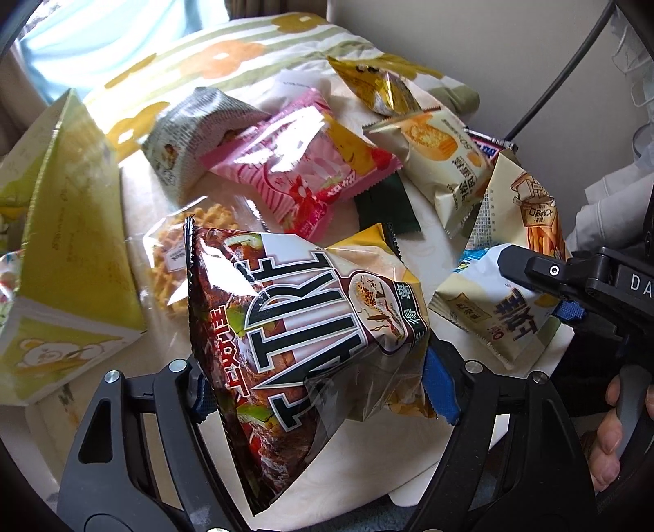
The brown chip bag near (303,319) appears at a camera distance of 6.9 cm.
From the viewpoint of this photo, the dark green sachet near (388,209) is 19.9 cm away.
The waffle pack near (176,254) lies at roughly 15.9 cm from the camera.
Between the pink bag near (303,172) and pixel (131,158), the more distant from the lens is pixel (131,158).
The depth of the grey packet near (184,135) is 16.0 cm.
